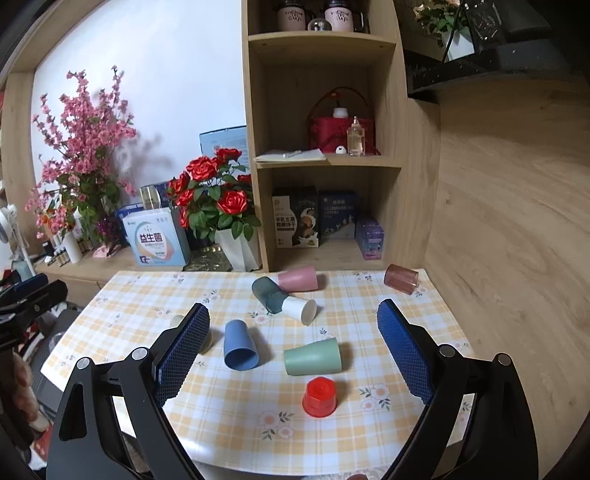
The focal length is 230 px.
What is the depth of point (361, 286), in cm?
65.7
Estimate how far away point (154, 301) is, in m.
0.626
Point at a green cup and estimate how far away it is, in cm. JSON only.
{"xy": [318, 357], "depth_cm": 38.5}
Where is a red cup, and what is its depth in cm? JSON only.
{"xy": [320, 400], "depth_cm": 29.7}
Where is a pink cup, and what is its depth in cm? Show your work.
Position in the image: (302, 279)
Edges: (295, 268), (299, 291)
Apparent span = sqrt((299 - 295)**2 + (291 - 268)**2) = 23 px
Actual span ~ 6.5 cm
Depth = focal length * actual span / apparent span = 230 * 6.5 / 23 = 65.0 cm
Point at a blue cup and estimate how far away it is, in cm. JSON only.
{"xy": [240, 355], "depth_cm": 45.2}
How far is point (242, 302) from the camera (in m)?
0.625
